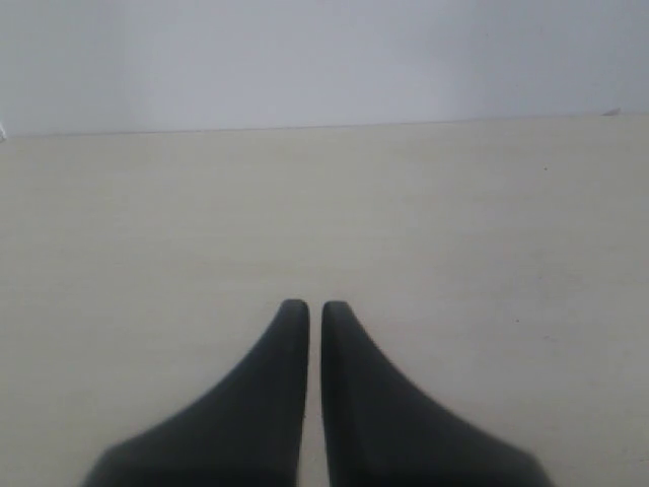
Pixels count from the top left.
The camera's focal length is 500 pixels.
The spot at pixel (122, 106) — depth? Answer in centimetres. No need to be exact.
62
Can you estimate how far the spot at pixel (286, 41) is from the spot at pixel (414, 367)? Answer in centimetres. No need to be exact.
41
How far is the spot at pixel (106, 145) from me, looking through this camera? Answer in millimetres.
628
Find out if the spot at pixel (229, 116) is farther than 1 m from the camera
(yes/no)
No.
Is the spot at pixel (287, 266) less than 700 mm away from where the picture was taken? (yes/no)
Yes.
